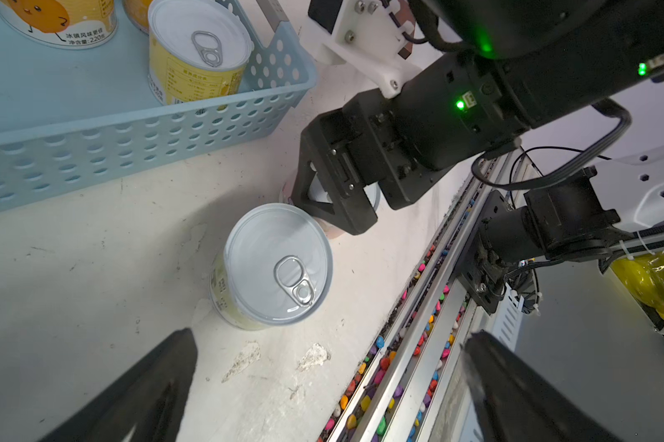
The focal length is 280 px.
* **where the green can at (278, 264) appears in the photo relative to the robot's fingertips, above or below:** above
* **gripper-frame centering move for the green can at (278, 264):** left: 3.6 cm, down: 3.7 cm
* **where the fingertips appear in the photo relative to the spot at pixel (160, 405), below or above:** above
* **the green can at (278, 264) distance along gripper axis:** 8.1 cm
